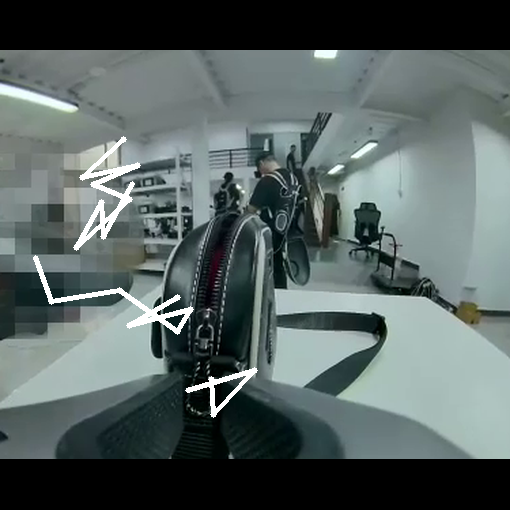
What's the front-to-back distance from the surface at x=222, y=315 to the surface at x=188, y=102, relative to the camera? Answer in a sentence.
The surface at x=188, y=102 is 9.2 feet farther back.
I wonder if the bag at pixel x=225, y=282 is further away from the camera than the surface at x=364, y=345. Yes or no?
no
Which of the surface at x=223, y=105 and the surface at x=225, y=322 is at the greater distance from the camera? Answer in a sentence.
The farther one is the surface at x=223, y=105.
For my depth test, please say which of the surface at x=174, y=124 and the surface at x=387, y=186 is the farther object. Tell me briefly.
the surface at x=387, y=186
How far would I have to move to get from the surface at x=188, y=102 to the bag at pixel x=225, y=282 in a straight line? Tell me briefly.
Best guess: 12.8 feet.
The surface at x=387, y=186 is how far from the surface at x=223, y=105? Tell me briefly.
Around 11.2 feet.
